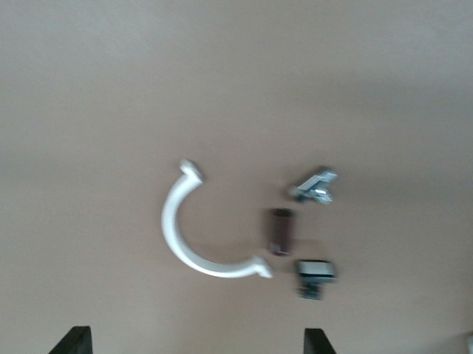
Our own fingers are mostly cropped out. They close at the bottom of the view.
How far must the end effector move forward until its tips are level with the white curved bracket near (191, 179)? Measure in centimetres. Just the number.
31

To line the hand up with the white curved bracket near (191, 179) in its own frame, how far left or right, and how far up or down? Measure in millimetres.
27 to the left, 77 up

